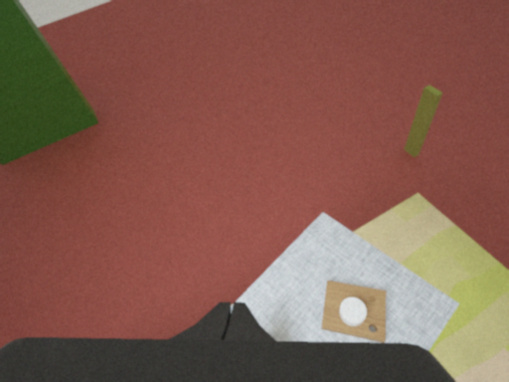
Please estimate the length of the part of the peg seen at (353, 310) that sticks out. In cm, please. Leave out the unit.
2
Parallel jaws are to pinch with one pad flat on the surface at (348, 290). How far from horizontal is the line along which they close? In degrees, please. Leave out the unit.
90
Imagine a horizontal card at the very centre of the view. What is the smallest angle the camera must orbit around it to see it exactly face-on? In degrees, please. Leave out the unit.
38
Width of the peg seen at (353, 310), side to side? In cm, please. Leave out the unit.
4
